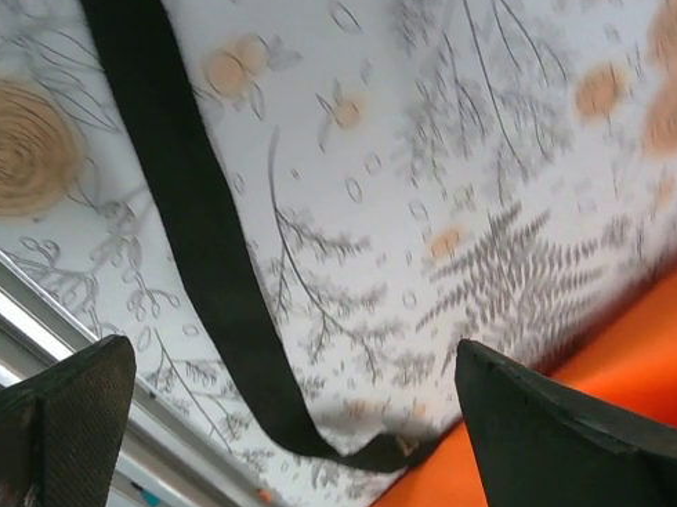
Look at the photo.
(1) For a vector drawn from the bright orange paper cone located at 662,362 to the narrow black fabric ribbon located at 131,31 in image coordinates, does its horizontal component point left or right?
Solution: Left.
(2) Suppose a radar at the camera lens pinged once. Would the echo off the narrow black fabric ribbon located at 131,31 arrive after the echo off the bright orange paper cone located at 662,362?
Solution: No.
(3) Suppose the bright orange paper cone located at 662,362 gets towed away from the narrow black fabric ribbon located at 131,31. Which side of the bright orange paper cone located at 662,362 is at the front, left or right?
Solution: Right.
(4) With pixel rows counted downward from the top edge, which has the larger row number, the narrow black fabric ribbon located at 131,31 or the bright orange paper cone located at 662,362?
Solution: The bright orange paper cone.
